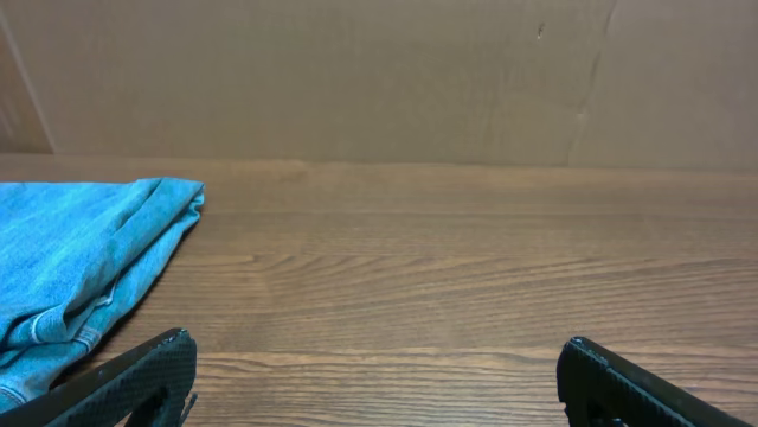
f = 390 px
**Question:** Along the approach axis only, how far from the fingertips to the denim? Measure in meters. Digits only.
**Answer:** 0.22

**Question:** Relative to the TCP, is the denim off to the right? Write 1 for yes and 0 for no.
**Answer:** 0

